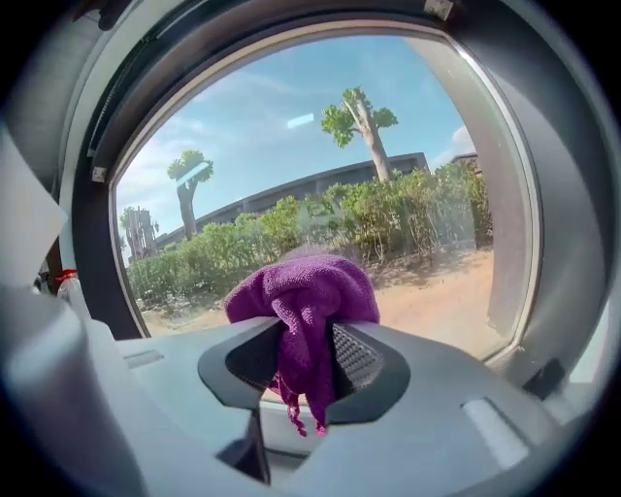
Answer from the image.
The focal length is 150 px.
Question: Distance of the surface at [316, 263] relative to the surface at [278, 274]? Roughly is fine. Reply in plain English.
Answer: My estimate is 1 inch.

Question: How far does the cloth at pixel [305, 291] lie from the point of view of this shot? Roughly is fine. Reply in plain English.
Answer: About 4 inches from the camera.

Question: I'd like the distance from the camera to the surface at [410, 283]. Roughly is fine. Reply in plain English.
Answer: About 31 inches from the camera.

